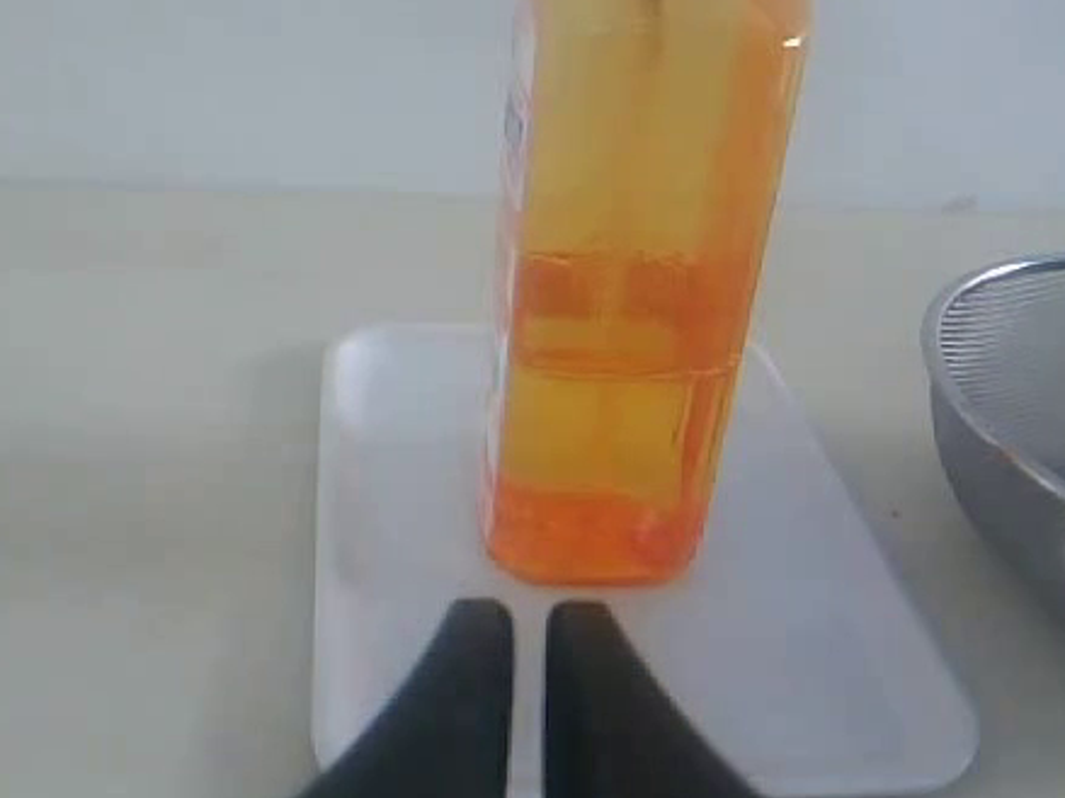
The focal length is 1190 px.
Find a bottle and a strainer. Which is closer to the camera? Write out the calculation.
Bottle: pixel (663, 13), depth: about 29.9 cm
Strainer: pixel (1034, 340), depth: about 46.6 cm
Comparison: 29.9 < 46.6
Answer: bottle
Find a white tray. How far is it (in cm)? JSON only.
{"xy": [787, 643], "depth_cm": 38.7}
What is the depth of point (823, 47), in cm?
64.6
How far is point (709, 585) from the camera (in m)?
0.41
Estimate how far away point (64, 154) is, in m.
0.63
